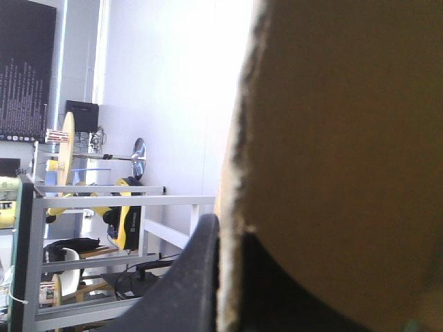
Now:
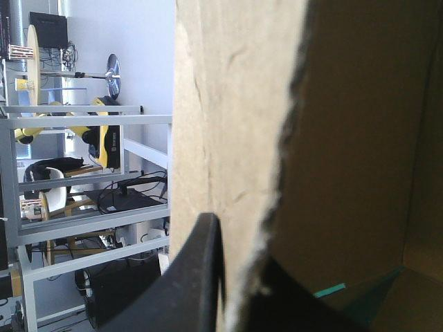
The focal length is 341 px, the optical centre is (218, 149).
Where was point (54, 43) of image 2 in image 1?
[84, 128]
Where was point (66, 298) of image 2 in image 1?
out of view
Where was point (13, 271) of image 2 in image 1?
out of view
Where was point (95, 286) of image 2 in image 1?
out of view
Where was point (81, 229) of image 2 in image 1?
[100, 316]
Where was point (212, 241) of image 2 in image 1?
on the gripper
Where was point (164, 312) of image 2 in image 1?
on the gripper
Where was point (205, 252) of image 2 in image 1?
on the gripper
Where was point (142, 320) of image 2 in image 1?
on the gripper
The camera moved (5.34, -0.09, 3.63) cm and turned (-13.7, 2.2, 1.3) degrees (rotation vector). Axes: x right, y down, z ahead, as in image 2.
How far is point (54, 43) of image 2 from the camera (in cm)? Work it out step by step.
Match in image 1: (84, 128)
Lens distortion: small
Corrected for the turn = (84, 128) rotated by (13.7, -2.2, -1.3) degrees = (61, 46)
Parallax in x = 61 - 54 = 7 px, too small to triangulate
Depth ≈ 358.4 cm
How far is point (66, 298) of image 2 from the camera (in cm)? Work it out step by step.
Match in image 1: out of view, so can't triangulate
Depth ≈ 225.5 cm
